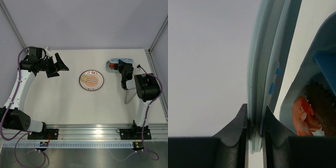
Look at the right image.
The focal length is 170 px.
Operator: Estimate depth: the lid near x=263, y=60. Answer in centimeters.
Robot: about 9.4 centimeters
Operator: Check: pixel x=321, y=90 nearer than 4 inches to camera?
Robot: nope
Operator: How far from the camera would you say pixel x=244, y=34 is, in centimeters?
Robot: about 35.3 centimeters
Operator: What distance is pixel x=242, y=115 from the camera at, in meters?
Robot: about 0.115 meters
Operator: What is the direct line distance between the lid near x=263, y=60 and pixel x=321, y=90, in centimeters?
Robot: about 11.2 centimeters
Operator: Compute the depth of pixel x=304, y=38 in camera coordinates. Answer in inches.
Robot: about 10.3 inches
